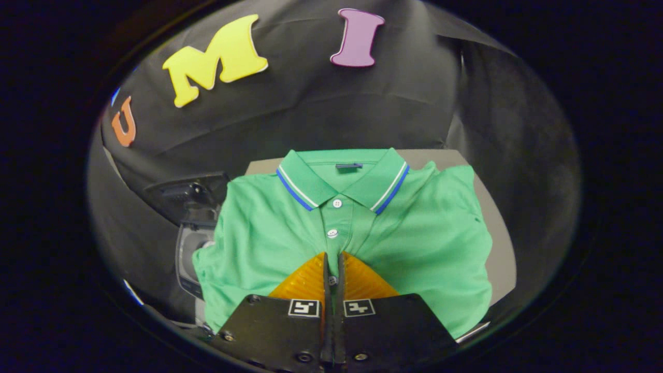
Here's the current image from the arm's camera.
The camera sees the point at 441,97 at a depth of 37 cm.
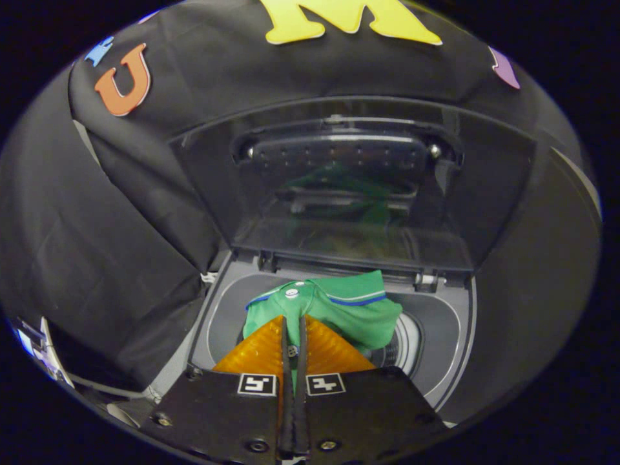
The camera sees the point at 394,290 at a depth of 22 cm.
